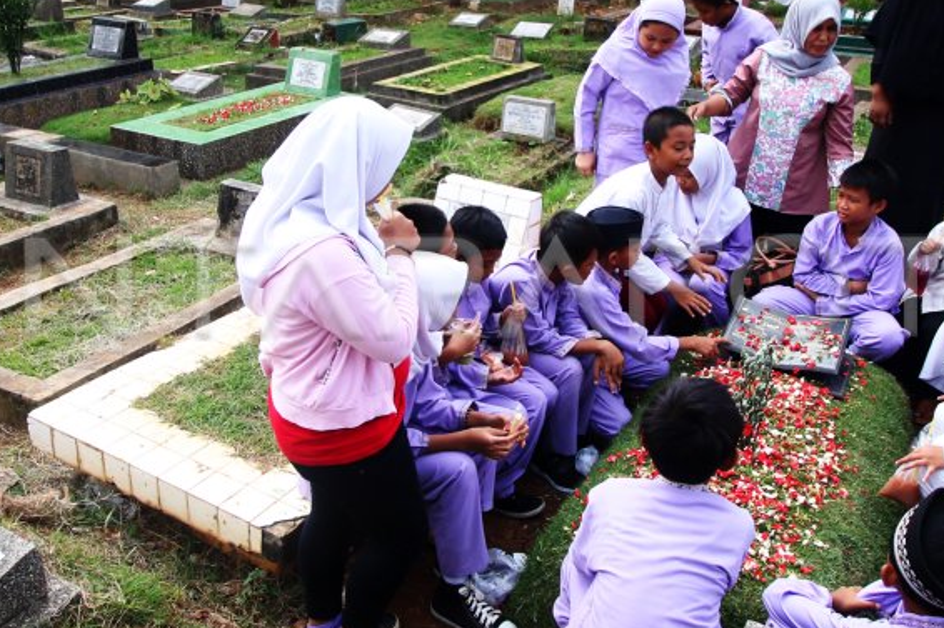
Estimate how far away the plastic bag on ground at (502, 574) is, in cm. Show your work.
Opposite edges: (524, 553), (491, 606)
Actual span ≈ 21.7 cm
Span in pixels = √((524 − 491)² + (606 − 553)²) = 62 px
Focal length ≈ 950 px
Depth = focal length × actual span / span in pixels = 950 × 21.7 / 62 = 332.5 cm
